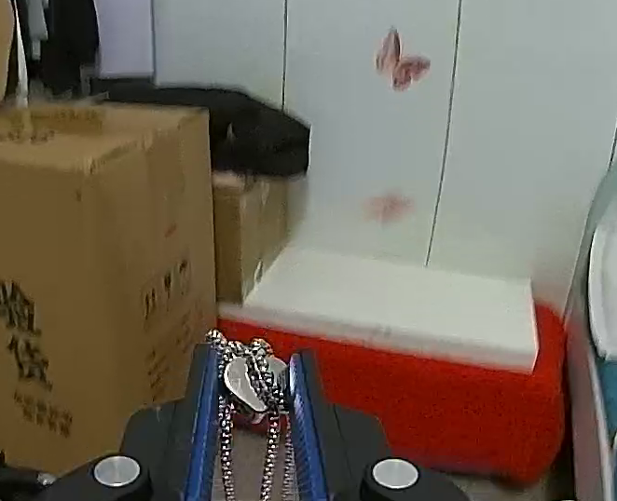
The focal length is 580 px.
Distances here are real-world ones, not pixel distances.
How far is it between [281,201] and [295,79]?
0.292 metres

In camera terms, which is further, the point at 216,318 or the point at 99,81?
the point at 99,81

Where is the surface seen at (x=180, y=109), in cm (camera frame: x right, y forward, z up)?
(-22.3, 97.8, 24.8)

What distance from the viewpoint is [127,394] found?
88.1cm

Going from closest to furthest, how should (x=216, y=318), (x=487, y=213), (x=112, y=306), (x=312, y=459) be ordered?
(x=312, y=459) < (x=112, y=306) < (x=216, y=318) < (x=487, y=213)

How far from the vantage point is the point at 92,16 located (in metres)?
1.213

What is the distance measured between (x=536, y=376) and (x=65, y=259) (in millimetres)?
895

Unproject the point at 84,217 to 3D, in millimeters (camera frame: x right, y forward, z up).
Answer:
(-300, 735, 43)

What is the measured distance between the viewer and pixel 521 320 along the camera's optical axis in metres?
1.187

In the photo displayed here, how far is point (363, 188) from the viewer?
1372 millimetres

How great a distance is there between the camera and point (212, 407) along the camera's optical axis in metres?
0.099

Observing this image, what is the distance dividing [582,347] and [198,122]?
2.942 ft

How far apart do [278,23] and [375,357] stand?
2.514ft

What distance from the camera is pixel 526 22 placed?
3.612ft

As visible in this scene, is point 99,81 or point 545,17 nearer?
point 545,17

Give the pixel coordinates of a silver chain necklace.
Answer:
(257, 453)

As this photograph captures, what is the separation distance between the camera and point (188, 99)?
3.997 feet

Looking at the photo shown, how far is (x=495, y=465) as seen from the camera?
116.3 centimetres
